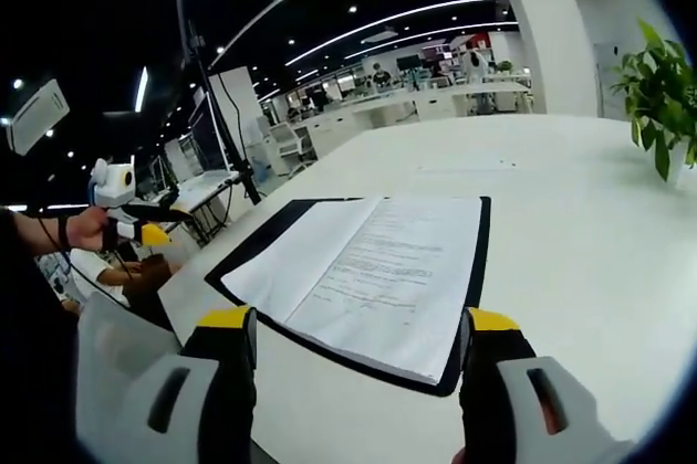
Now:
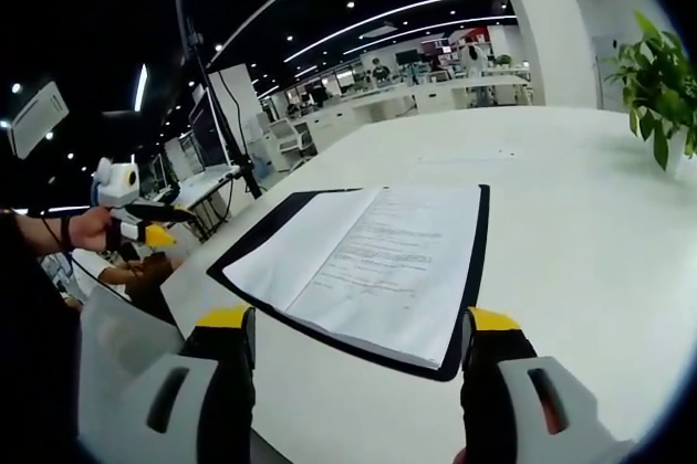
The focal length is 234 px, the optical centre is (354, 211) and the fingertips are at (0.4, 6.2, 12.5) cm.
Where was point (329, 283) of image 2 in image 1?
[328, 296]
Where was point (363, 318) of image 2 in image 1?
[362, 333]
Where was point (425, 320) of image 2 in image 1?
[425, 336]
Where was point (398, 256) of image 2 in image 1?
[399, 270]
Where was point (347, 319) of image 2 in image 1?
[347, 334]
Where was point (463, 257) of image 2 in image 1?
[463, 272]
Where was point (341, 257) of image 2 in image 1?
[340, 270]
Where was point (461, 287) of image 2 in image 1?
[461, 302]
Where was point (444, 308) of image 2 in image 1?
[444, 323]
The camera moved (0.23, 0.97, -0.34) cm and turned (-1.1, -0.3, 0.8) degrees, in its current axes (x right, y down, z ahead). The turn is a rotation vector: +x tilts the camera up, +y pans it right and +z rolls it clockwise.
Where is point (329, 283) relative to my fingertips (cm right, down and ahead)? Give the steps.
Same point in image 1: (328, 296)
Lens distortion: small
With the camera's turn undone = (328, 296) rotated by (1.1, 0.3, -0.8) degrees = (331, 291)
Shift in y = 291 - 283 = 8 px, too small to triangulate
Estimated depth ≈ 27.8 cm
Right of the camera ≈ -3.1 cm
Down from the camera ≈ 8.8 cm
Offset = (right, down, depth) - fingertips = (-3.1, 8.8, 27.8) - (0.4, 6.2, 12.5) = (-3.5, 2.6, 15.3) cm
If I closed now, would that point be between the fingertips? no
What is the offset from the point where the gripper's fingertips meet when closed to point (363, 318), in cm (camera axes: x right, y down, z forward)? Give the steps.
Same point in image 1: (362, 333)
Lens distortion: small
With the camera's turn undone = (362, 333) rotated by (1.1, 0.3, -0.8) degrees = (365, 327)
Shift in y = 327 - 318 = 9 px, too small to triangulate
Estimated depth ≈ 21.4 cm
Right of the camera ≈ 0.9 cm
Down from the camera ≈ 10.6 cm
Offset = (right, down, depth) - fingertips = (0.9, 10.6, 21.4) - (0.4, 6.2, 12.5) = (0.5, 4.4, 8.9) cm
If I closed now, would that point be between the fingertips? no
